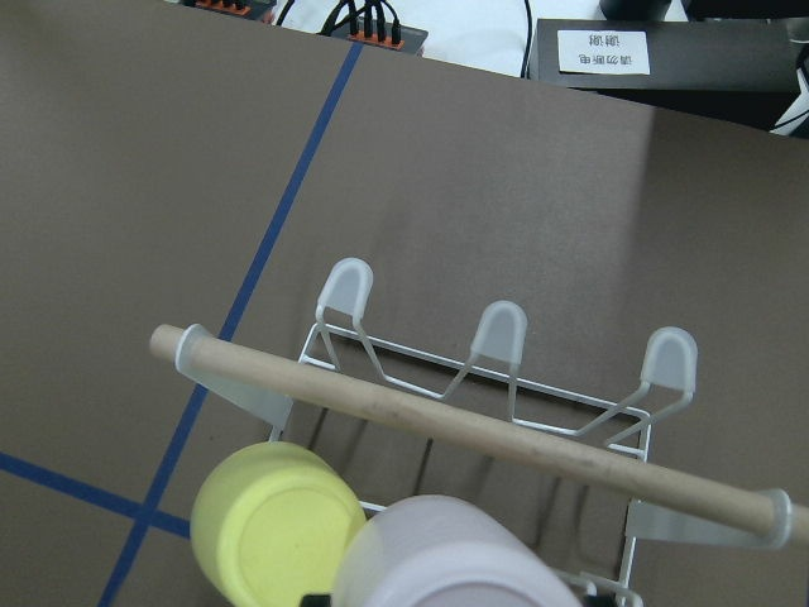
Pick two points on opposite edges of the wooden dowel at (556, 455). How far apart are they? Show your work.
Actual span ≈ 21.3 cm
Edges: (191, 351), (773, 517)
Span in pixels = √((773 − 191)² + (517 − 351)²) = 605 px
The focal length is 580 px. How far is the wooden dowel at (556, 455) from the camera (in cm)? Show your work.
Depth = focal length × actual span ÷ span in pixels = 580 × 21.3 ÷ 605 = 20.4 cm
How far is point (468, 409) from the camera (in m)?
0.384
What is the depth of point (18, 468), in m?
0.385
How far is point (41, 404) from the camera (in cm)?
40.0
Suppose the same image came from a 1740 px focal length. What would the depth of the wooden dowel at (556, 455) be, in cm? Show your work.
Depth = focal length × actual span ÷ span in pixels = 1740 × 21.3 ÷ 605 = 61.3 cm
